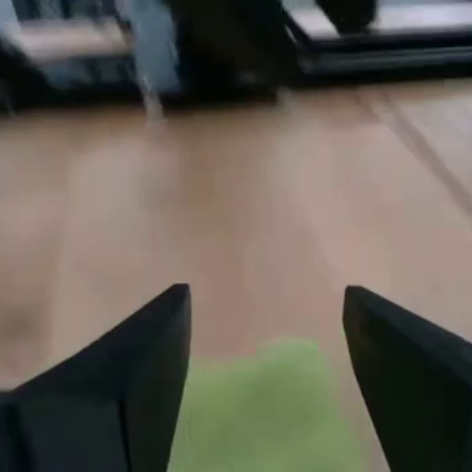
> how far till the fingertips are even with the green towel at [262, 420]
3.5 centimeters along the approach axis.
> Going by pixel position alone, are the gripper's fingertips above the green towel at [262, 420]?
Yes.
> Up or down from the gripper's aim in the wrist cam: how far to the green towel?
7.0 centimeters down relative to the gripper axis.
